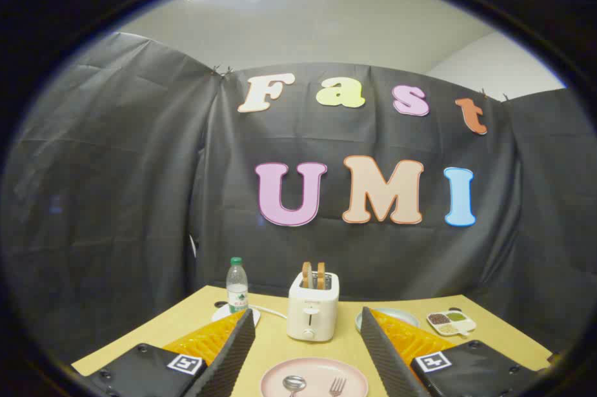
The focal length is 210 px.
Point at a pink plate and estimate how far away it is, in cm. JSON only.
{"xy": [317, 369], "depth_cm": 36.6}
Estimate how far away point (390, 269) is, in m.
0.866
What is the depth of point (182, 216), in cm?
80.6
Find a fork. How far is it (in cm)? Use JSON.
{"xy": [340, 383], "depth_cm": 32.0}
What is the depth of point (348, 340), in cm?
51.0
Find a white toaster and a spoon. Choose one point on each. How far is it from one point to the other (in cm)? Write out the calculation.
White toaster: pixel (311, 303), depth ≈ 48.0 cm
Spoon: pixel (294, 382), depth ≈ 31.3 cm
Gap across the image ≈ 15.2 cm
Depth gap = 48.0 - 31.3 = 16.7 cm
Distance = √(gap across the image² + depth gap²) = √(15.2² + 16.7²) = 22.6 cm
